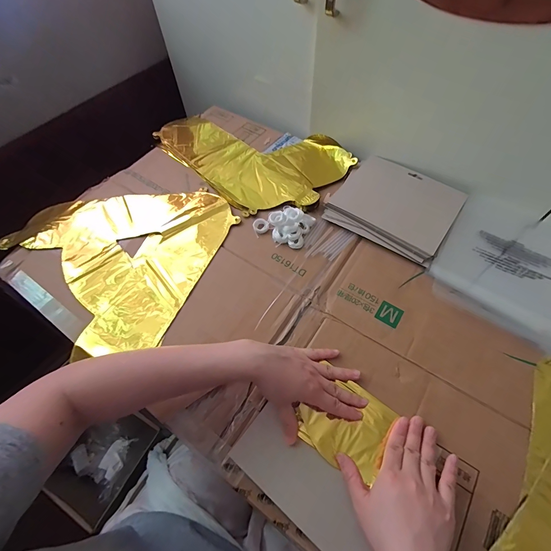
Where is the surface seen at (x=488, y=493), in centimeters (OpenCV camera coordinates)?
(23.5, 24.1, 33.2)

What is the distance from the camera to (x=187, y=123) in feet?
2.342

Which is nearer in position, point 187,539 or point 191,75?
point 187,539

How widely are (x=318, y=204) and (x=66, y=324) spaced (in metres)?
0.455

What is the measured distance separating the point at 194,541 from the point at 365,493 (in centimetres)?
24.8

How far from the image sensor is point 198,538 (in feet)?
1.305

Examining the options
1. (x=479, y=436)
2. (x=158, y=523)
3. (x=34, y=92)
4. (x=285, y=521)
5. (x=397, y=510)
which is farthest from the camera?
(x=34, y=92)

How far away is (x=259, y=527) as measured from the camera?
469mm

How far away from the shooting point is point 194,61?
92.5 centimetres

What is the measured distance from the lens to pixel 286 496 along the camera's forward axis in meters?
0.348

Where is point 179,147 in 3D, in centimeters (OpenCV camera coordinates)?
(-21.3, -28.5, 66.5)

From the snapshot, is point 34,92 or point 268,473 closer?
point 268,473

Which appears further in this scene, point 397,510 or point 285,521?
point 285,521

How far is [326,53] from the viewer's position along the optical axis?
517 millimetres

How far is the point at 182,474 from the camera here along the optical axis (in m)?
0.468

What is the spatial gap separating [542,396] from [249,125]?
0.730 meters

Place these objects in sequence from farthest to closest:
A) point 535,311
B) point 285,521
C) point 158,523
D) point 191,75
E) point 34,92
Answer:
point 191,75, point 34,92, point 535,311, point 158,523, point 285,521

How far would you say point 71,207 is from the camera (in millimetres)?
576

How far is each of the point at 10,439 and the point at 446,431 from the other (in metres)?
0.440

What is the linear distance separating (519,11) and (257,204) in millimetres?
421

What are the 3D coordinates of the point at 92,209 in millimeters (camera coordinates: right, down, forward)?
(-352, -127, 577)

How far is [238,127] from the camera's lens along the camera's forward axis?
0.700 m

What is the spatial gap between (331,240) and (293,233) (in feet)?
0.214
